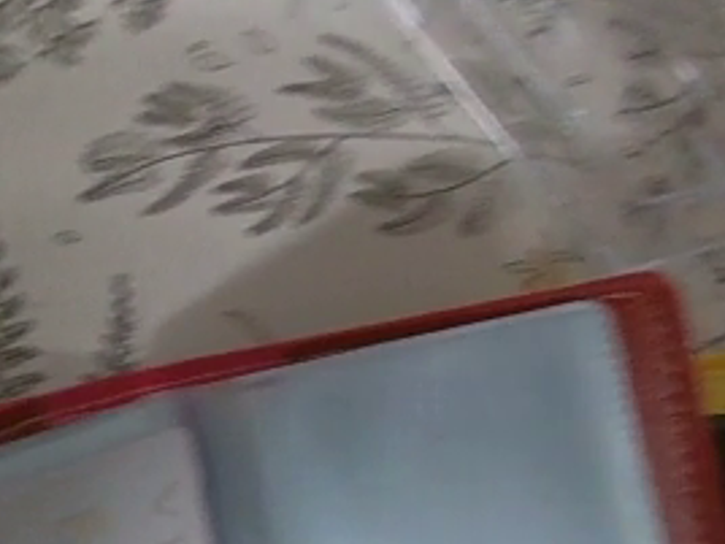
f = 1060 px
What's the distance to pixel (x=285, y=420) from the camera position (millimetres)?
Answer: 160 millimetres.
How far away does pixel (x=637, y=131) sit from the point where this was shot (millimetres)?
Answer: 229 millimetres.
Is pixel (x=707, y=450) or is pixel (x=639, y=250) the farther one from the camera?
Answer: Pixel (x=639, y=250).
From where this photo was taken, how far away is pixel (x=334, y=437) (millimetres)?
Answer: 163 millimetres.
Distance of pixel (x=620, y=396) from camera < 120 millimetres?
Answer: Nope.
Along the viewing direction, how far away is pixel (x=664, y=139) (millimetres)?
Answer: 234 millimetres.
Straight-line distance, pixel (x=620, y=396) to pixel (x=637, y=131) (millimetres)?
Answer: 92 millimetres.
